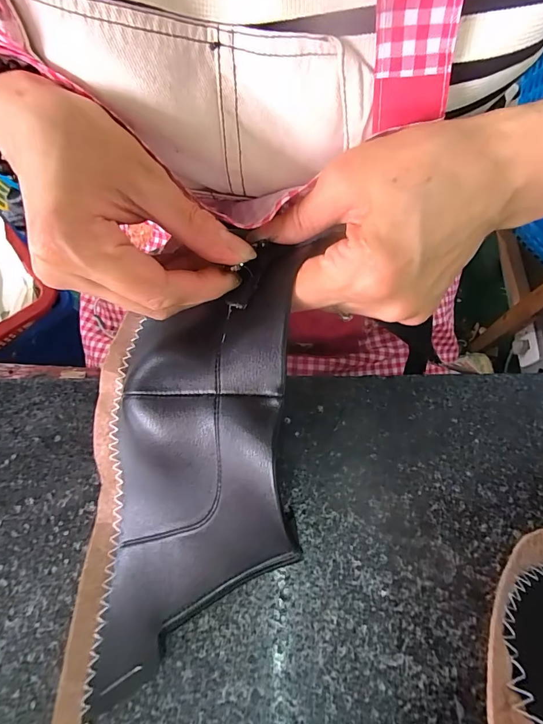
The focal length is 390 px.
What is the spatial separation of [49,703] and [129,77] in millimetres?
289

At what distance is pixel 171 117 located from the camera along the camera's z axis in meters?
0.172

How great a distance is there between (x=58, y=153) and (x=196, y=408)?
0.382ft

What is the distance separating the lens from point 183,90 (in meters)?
0.165

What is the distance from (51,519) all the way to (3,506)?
2.8 centimetres

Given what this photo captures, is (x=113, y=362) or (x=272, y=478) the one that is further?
(x=113, y=362)

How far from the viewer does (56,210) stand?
0.466 ft

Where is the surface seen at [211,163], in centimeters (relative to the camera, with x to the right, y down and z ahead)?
(-2.9, -10.0, 18.7)

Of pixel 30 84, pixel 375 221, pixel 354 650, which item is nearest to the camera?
pixel 375 221

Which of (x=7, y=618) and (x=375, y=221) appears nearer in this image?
(x=375, y=221)

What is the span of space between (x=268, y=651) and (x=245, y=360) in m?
0.150

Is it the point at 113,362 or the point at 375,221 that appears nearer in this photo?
the point at 375,221

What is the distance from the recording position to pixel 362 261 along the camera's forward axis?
5.56 inches

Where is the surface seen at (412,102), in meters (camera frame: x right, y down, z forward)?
(0.059, -0.108, 0.149)

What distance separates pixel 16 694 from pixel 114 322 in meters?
0.256

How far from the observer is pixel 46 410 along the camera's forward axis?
0.242 m

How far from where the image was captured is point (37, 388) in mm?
246

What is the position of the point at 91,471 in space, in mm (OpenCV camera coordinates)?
(-102, 61, 232)

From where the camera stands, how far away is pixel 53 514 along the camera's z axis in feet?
0.742

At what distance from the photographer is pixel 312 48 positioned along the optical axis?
14.3cm

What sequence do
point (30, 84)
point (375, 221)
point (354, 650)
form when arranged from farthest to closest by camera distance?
1. point (354, 650)
2. point (30, 84)
3. point (375, 221)

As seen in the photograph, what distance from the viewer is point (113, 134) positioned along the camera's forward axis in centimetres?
16.3

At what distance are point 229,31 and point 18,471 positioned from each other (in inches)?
9.79
